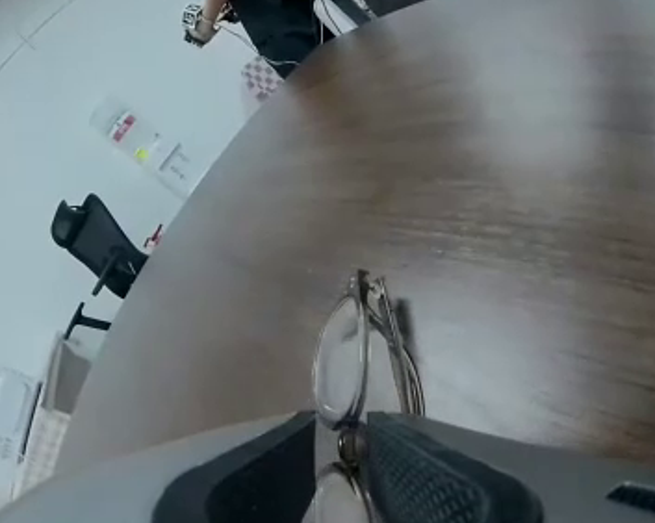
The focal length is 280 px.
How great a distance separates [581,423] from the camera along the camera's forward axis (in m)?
0.07

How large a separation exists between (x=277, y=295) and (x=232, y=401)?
78 millimetres

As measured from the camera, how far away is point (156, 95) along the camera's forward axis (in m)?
1.74

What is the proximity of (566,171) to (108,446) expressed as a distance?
47.9 cm

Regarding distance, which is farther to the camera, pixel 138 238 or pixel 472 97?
pixel 138 238

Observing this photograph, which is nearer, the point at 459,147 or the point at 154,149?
the point at 459,147

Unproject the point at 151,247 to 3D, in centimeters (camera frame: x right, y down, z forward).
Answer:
(-115.3, -9.8, 168.0)

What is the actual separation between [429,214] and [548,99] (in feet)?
0.40

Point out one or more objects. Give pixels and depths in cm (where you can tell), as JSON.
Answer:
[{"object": "brown table", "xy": [585, 175], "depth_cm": 10.7}, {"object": "glasses", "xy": [351, 360]}]

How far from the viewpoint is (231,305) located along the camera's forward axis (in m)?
0.22

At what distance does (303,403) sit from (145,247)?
1.99 metres

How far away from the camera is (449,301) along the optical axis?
4.76 inches

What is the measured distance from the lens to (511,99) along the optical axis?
0.530ft

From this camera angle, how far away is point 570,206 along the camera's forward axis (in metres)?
0.10

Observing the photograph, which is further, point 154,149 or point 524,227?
point 154,149

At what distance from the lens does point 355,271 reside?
6.45 inches

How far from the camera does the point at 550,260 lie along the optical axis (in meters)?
0.10

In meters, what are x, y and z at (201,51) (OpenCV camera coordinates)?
(-1.012, -1.681, 1.853)
